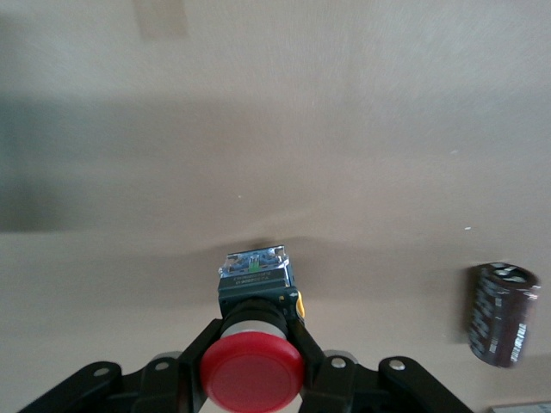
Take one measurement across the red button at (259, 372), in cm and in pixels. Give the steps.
True span ≈ 3.7 cm
Endpoints: (201, 372), (303, 372)
Apparent span = 303 - 201 = 102 px
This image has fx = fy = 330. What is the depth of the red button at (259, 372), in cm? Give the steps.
Depth = focal length · true span / apparent span = 330 · 3.7 / 102 = 12.0 cm
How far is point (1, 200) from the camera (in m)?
0.185
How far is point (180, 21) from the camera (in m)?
0.160
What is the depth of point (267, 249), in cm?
19.2
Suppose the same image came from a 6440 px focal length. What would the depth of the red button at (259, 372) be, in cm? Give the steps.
Depth = focal length · true span / apparent span = 6440 · 3.7 / 102 = 233.6 cm
